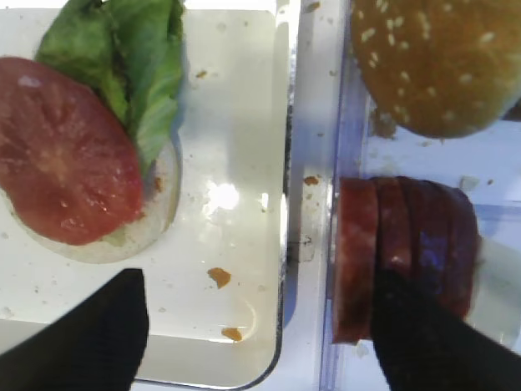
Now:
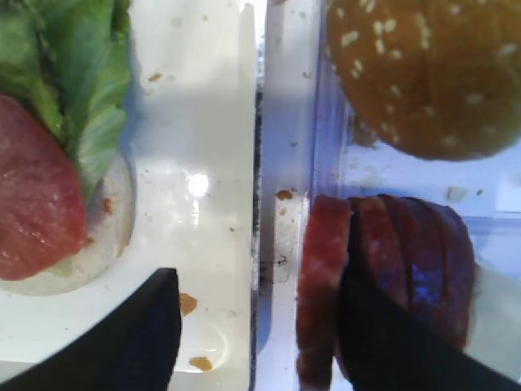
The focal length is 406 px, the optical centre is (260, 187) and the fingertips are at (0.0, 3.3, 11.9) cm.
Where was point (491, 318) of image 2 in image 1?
[493, 284]
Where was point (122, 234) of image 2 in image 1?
[168, 211]
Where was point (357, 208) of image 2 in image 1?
[377, 184]
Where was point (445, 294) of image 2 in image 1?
[449, 259]
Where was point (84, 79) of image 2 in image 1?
[144, 73]
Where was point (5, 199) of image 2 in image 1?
[77, 172]
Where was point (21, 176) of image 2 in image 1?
[91, 152]
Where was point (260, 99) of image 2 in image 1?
[292, 91]
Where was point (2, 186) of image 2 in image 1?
[75, 161]
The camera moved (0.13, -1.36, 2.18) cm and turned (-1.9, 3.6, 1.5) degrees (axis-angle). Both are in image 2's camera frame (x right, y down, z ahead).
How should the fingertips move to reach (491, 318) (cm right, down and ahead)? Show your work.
Match in image 1: (493, 284)
Lens distortion: small
With the camera's turn undone = (493, 284) rotated by (1.9, -3.6, -1.5) degrees = (461, 261)
Shift in y = 261 - 318 = -57 px
Pixels from centre = 261 - 187 = 74 px
Depth = (focal length · move down - pixels from centre · move ahead) / shift = (406 · (-1.36) - 74 · 2.18) / (-57) = (-552.16 - 161.32) / (-57) = -713.48 / (-57) = 12.5 cm
Right of the camera = (x - centre x) · depth / focal length = (491 - 260) · 12.5 / 406 = 7.1 cm
Down from the camera = (y - centre y) · depth / focal length = (318 - 187) · 12.5 / 406 = 4.0 cm
Offset = (right, down, depth) - fingertips = (7.1, 4.0, 12.5) - (0.0, 3.3, 11.9) = (7.1, 0.7, 0.6) cm
Between the fingers? no
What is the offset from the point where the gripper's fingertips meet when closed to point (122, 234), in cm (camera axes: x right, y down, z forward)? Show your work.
Match in image 1: (168, 211)
Lens distortion: small
With the camera's turn undone = (168, 211) rotated by (1.9, -3.6, -1.5) degrees = (141, 201)
Shift in y = 201 - 234 = -33 px
Pixels from centre = 201 - 187 = 14 px
Depth = (focal length · move down - pixels from centre · move ahead) / shift = (406 · (-1.36) - 14 · 2.18) / (-33) = (-552.16 - 30.52) / (-33) = -582.68 / (-33) = 17.7 cm
Right of the camera = (x - centre x) · depth / focal length = (122 - 260) · 17.7 / 406 = -6.0 cm
Down from the camera = (y - centre y) · depth / focal length = (234 - 187) · 17.7 / 406 = 2.0 cm
Offset = (right, down, depth) - fingertips = (-6.0, 2.0, 17.7) - (0.0, 3.3, 11.9) = (-6.0, -1.3, 5.8) cm
Between the fingers? no
